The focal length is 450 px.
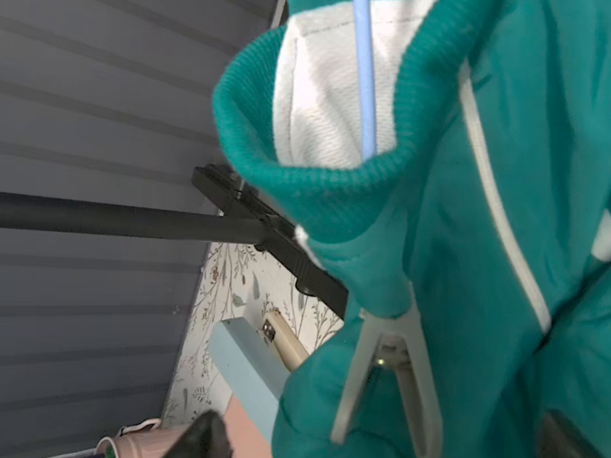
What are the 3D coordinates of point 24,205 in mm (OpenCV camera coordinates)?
(-181, -17, 328)

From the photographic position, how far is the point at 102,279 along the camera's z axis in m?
0.605

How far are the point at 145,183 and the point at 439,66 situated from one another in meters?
0.536

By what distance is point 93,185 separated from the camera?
1.835ft

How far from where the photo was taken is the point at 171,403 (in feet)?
2.117

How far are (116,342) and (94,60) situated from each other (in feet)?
1.093

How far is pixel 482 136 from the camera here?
11.7 centimetres

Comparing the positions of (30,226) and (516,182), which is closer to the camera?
(516,182)

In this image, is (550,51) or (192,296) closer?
(550,51)

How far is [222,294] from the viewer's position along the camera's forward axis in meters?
0.566

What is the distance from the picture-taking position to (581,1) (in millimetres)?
98

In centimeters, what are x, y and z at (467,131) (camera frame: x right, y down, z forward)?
(4.5, -2.6, 11.7)

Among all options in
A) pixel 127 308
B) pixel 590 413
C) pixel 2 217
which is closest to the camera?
pixel 590 413

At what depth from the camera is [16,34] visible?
473 mm

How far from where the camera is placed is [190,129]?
59.1cm

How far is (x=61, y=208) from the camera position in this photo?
0.339m

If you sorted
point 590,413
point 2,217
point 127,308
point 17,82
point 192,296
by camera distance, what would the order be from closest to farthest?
point 590,413 → point 2,217 → point 17,82 → point 127,308 → point 192,296

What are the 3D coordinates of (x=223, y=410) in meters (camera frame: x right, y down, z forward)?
(-0.084, 0.183, 0.534)

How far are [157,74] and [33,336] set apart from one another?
316 mm

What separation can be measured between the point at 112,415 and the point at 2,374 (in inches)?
5.85

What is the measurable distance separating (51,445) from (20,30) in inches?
18.48

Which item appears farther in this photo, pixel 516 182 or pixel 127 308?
pixel 127 308
